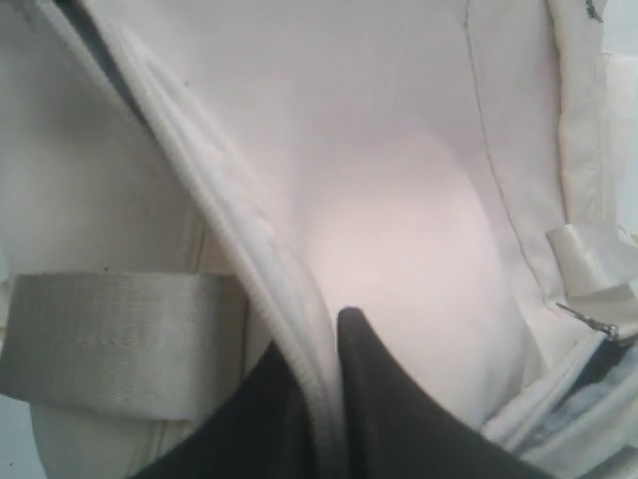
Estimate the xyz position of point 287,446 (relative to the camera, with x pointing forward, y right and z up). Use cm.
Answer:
(6.6, -0.4, -3.0)

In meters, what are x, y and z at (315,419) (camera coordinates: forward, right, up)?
(0.085, 0.000, -0.034)

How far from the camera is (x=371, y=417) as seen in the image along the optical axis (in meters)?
0.074

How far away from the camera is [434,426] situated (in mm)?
70

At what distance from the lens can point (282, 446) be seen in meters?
0.066

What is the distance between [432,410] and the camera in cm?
7.5

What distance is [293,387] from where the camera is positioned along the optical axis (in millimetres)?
83

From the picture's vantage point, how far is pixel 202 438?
0.069 meters

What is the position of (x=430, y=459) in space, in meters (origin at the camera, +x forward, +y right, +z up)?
(0.061, 0.014, -0.030)

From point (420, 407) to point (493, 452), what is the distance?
14 mm

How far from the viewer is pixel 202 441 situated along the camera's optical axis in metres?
0.068

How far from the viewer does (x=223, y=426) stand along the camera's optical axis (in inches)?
2.84

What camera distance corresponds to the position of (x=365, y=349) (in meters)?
0.096
